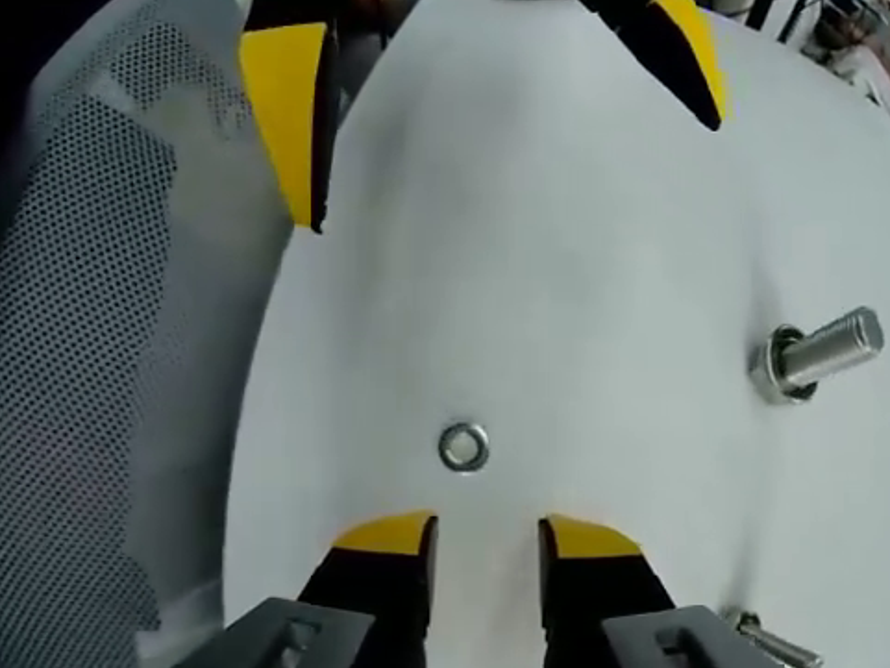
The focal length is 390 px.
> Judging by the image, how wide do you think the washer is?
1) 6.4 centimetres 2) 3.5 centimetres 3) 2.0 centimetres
3)
